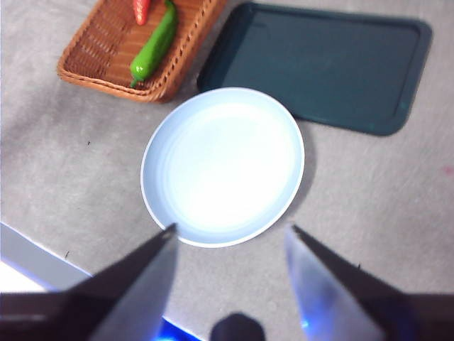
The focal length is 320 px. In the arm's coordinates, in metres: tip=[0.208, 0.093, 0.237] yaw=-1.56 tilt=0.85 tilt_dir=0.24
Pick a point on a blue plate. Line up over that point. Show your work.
Blue plate: pixel (223, 167)
Spot straight below the gripper: (286, 296)
Error right in the image ≈ -0.066 m
Error up in the image ≈ 0.147 m
Image right, in the arm's axes = (cos(yaw), sin(yaw)) = (cos(-1.56), sin(-1.56)) = (0.011, -1.000)
Image up, in the arm's axes = (-sin(yaw), cos(yaw)) = (1.000, 0.011)
Move = error right · image right + error up · image up = -0.066 · (0.011, -1.000) + 0.147 · (1.000, 0.011) = (0.146, 0.068) m
Goal = tip + move = (0.208, 0.093) + (0.146, 0.068) = (0.354, 0.161) m
Length of the move = √(0.146² + 0.068²) = 0.161 m
Lined up before moving (within 0.02 m)? 0.161 ≥ 0.02, so no
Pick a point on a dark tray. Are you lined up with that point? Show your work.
Dark tray: pixel (320, 65)
Spot straight below the gripper: (286, 296)
Error right in the image ≈ 0.062 m
Error up in the image ≈ 0.268 m
Image right, in the arm's axes = (cos(yaw), sin(yaw)) = (cos(-1.56), sin(-1.56)) = (0.011, -1.000)
Image up, in the arm's axes = (-sin(yaw), cos(yaw)) = (1.000, 0.011)
Move = error right · image right + error up · image up = 0.062 · (0.011, -1.000) + 0.268 · (1.000, 0.011) = (0.269, -0.059) m
Goal = tip + move = (0.208, 0.093) + (0.269, -0.059) = (0.477, 0.034) m
Length of the move = √(0.269² + (-0.059)²) = 0.275 m
Lined up (within 0.02 m)? 0.275 ≥ 0.02, so no
